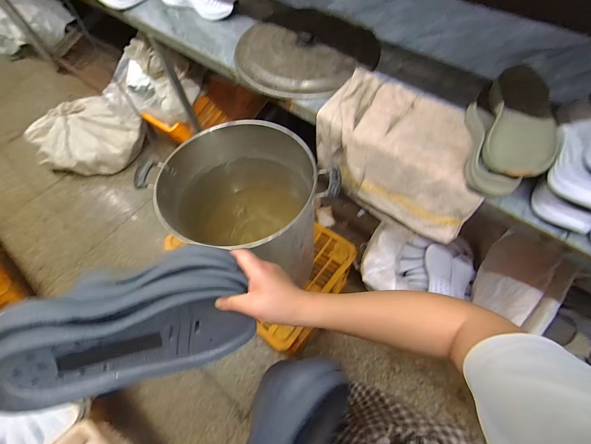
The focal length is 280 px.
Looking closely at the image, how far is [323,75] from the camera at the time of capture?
0.706 metres

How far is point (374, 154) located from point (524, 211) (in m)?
0.303

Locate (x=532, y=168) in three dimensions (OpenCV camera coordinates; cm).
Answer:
(40.1, -9.0, 46.9)

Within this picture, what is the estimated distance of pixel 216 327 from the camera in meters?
0.378

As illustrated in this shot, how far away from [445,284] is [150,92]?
5.127 ft

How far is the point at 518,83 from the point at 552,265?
52.1 cm

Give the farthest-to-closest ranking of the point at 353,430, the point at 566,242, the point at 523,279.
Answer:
the point at 523,279, the point at 566,242, the point at 353,430

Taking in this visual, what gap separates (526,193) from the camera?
53.0cm

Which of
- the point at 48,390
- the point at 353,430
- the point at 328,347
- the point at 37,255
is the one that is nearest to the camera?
the point at 48,390

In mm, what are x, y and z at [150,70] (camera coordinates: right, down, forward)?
(-626, -654, 1196)

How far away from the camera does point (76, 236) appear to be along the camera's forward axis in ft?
5.422

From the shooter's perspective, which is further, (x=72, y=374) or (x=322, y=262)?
(x=322, y=262)

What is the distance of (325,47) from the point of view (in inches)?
29.45

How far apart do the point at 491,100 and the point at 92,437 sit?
1322mm

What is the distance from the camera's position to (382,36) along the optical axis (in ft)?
2.626

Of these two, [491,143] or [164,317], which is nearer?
[164,317]

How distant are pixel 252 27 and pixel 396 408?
1.010m

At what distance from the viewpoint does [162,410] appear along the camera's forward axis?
1.215m

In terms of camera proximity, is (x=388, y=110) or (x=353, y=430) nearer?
(x=353, y=430)

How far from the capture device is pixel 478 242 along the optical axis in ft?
3.993

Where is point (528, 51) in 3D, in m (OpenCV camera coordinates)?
(0.642, -0.469, 0.764)

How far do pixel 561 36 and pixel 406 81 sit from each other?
1.647ft

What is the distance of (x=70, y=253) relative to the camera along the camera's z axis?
1.617 m
